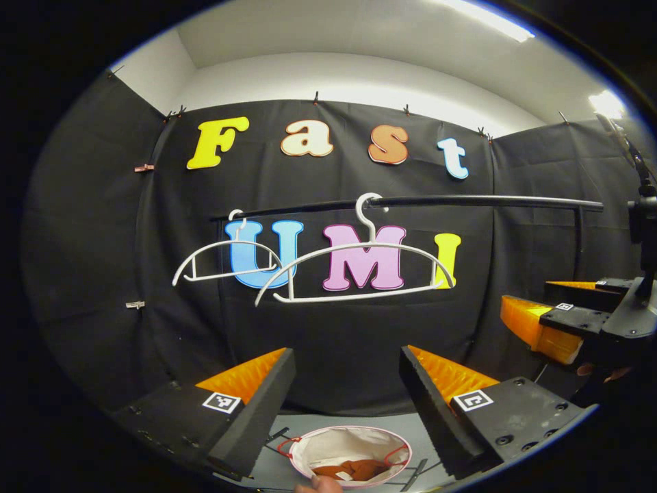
> How far does point (335, 254) sit from the long black clothes rail @ (414, 202)?
(A) 23.3 inches
(B) 50.5 inches
(C) 10.8 inches
(A) 23.3 inches
> So how much further back is point (335, 254) than the long black clothes rail @ (414, 202), then?
(A) 56.8 inches
(B) 22.5 inches
(C) 35.7 inches
(D) 14.1 inches
(B) 22.5 inches
> Of point (526, 203) and point (175, 165), which has the smaller depth?
(A) point (175, 165)
(B) point (526, 203)
(B) point (526, 203)
